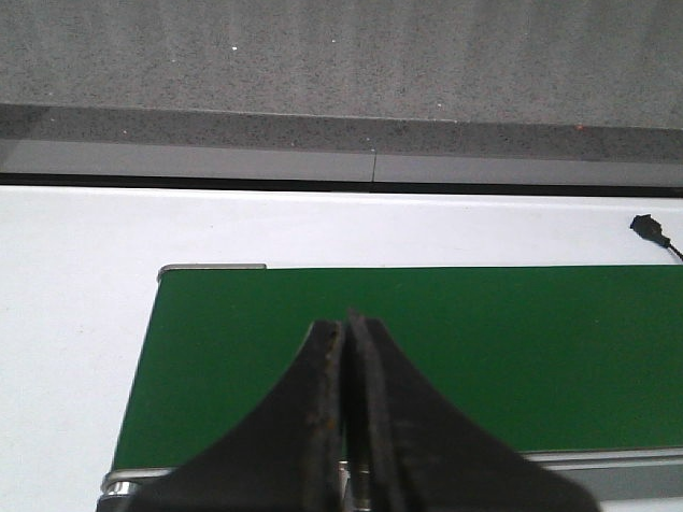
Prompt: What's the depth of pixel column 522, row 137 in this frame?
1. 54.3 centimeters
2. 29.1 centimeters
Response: 1. 54.3 centimeters

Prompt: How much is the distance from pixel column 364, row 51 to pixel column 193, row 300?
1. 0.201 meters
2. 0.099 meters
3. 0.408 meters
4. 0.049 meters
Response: 3. 0.408 meters

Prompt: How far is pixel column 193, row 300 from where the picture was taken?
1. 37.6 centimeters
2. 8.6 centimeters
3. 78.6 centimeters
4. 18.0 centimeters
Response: 1. 37.6 centimeters

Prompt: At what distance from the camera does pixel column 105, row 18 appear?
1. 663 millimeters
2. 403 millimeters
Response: 1. 663 millimeters

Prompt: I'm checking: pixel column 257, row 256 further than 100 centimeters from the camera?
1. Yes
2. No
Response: 2. No

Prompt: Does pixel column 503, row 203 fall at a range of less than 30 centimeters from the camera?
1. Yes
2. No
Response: 2. No

